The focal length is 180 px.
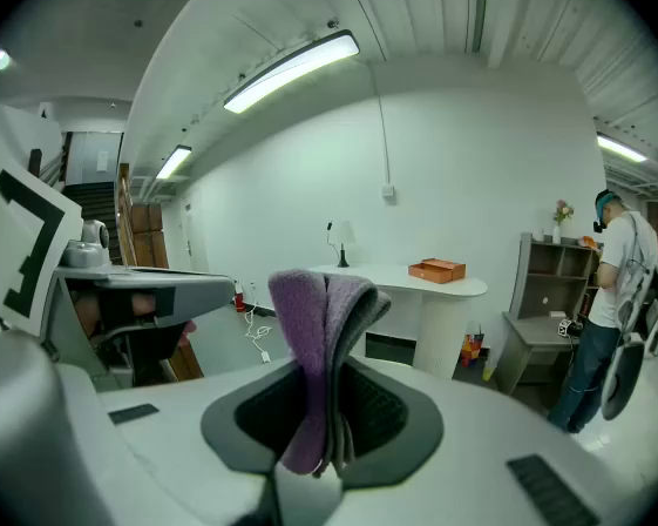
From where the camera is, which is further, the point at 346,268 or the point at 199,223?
the point at 199,223

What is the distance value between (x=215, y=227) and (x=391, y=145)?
2657mm

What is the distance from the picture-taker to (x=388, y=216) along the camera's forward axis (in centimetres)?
132.4

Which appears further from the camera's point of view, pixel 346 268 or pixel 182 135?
pixel 182 135

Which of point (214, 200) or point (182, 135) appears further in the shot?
point (214, 200)

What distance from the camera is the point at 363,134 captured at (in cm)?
126.8

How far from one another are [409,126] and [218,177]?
2.555 meters

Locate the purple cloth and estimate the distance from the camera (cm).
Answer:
(314, 315), 9.6 cm

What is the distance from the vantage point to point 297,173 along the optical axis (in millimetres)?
1625

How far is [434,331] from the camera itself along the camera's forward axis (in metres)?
0.850

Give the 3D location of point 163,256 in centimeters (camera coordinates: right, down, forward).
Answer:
(-87.3, -4.0, 72.7)

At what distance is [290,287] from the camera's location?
98 millimetres

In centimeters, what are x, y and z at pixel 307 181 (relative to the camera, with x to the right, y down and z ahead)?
(-19.6, -77.4, 158.9)

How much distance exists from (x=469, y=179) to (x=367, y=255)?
0.966 m

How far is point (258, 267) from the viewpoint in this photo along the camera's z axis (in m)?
2.144

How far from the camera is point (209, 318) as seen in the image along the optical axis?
211.3 centimetres

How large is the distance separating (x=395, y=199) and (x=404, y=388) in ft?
4.622

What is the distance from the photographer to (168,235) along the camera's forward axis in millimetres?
3909
